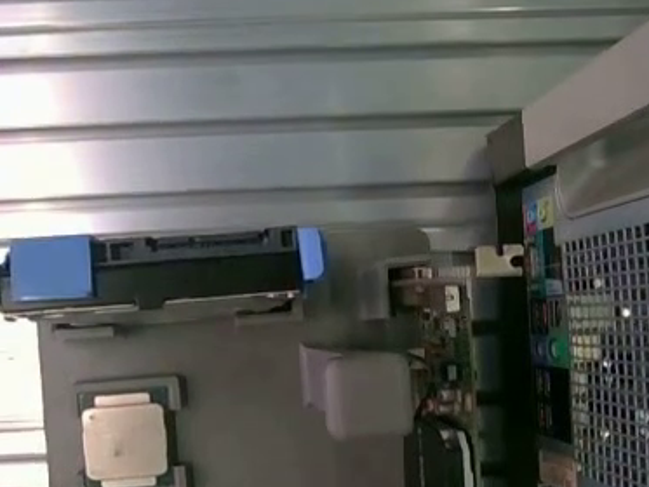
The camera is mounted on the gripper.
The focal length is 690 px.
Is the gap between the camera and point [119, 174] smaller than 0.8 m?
Yes
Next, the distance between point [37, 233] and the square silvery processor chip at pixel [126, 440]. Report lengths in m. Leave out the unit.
0.125
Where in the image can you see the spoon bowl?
Not visible
